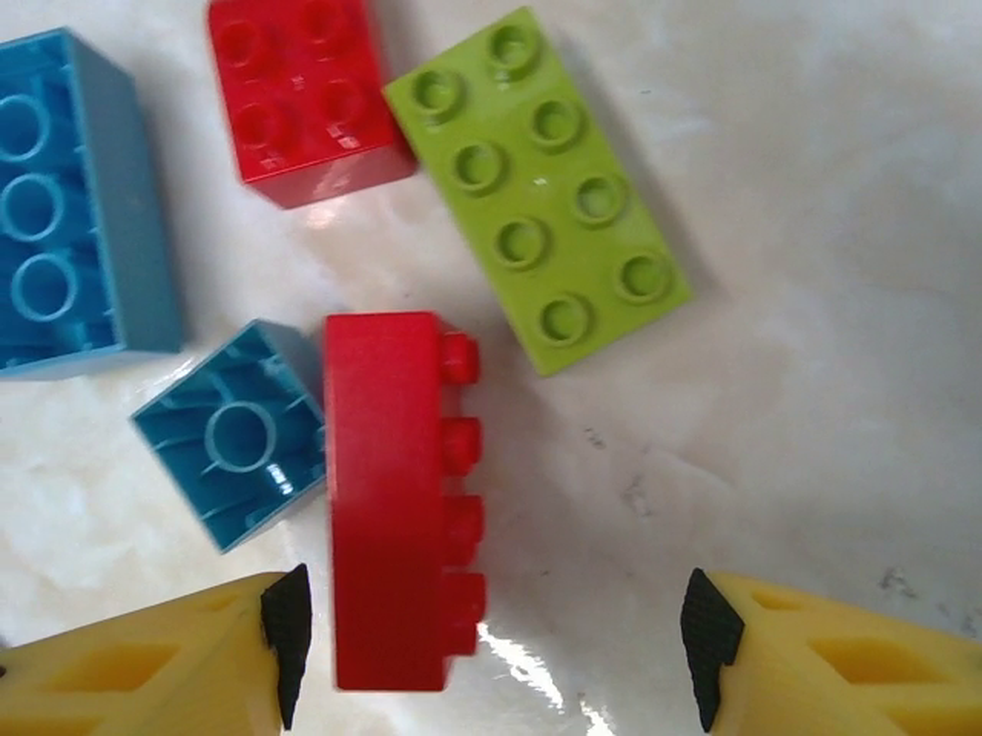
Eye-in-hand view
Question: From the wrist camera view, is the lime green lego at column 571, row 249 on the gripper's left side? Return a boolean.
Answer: False

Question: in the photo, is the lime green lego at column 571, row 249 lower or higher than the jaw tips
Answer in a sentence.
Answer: In the photo, the lime green lego at column 571, row 249 appears higher than the jaw tips.

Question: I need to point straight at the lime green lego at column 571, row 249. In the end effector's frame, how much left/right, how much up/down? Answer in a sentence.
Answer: Go 1.4 cm right and 4.5 cm up.

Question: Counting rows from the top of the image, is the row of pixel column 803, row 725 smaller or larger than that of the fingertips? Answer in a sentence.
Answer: The row number is larger for pixel column 803, row 725.

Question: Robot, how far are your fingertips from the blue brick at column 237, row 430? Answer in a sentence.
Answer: Distance is 6.1 cm.

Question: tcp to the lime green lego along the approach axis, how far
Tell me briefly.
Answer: 4.2 cm ahead.

